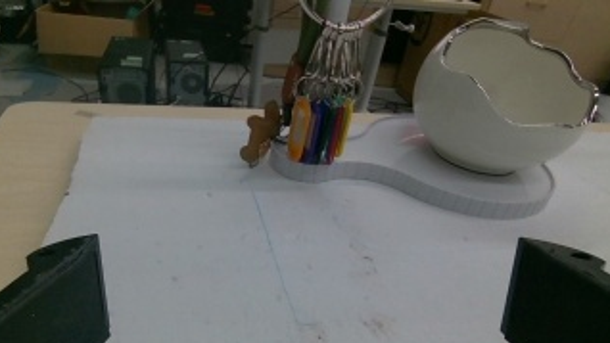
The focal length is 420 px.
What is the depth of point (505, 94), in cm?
38.4
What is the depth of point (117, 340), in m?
0.20
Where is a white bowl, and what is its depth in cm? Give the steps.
Pixel: (503, 119)
Endpoints: (440, 42), (554, 156)
Size in pixels = sqrt((554 - 440)^2 + (156 - 42)^2) = 161 px
Real size ≈ 12.6 cm
Depth = focal length * real size / size in pixels = 420 * 12.6 / 161 = 32.9 cm
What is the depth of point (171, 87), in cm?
163.5
